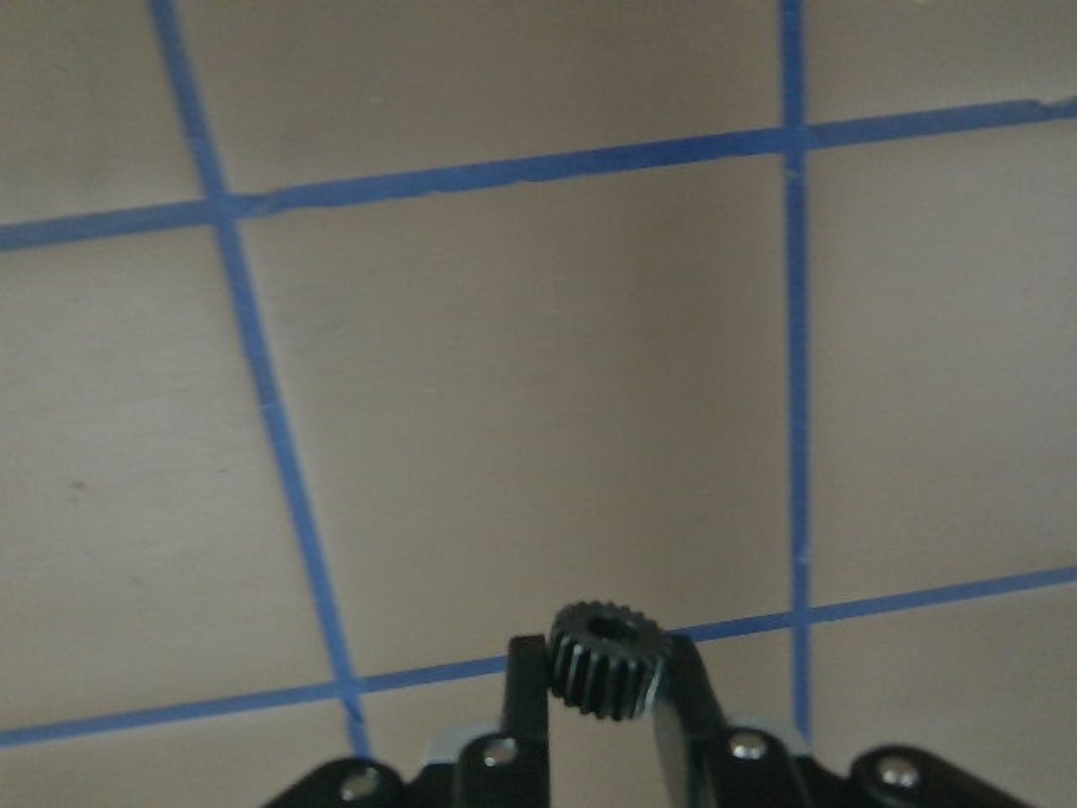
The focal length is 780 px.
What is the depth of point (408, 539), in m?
0.376
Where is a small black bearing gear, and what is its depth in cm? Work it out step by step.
Pixel: (608, 648)
Edge pixels: (549, 642), (660, 679)
Span in the image = sqrt((660 - 549)**2 + (679 - 642)**2) = 117 px
Real span ~ 2.1 cm
Distance = focal length * real span / span in the image = 780 * 2.1 / 117 = 14.0 cm
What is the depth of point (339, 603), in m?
0.385
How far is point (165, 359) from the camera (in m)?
0.336
